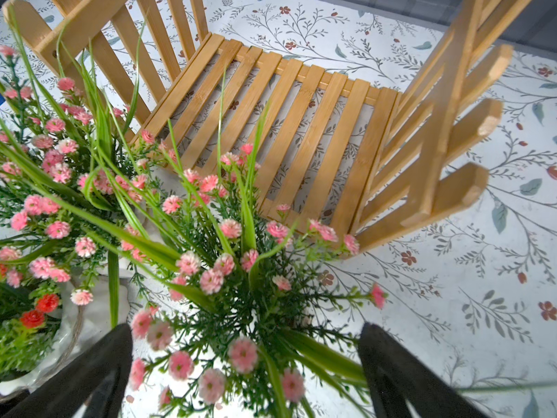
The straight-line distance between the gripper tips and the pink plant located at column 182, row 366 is 30 millimeters.
